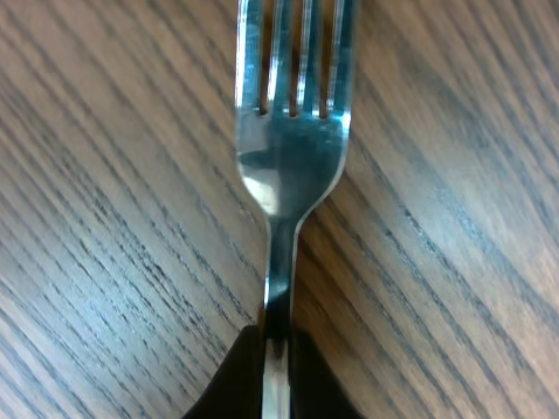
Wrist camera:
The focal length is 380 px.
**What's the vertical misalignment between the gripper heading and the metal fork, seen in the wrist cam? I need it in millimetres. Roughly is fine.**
up 47

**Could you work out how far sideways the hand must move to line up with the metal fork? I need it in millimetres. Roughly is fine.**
right 4

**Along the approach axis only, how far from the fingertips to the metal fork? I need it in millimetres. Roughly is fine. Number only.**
12

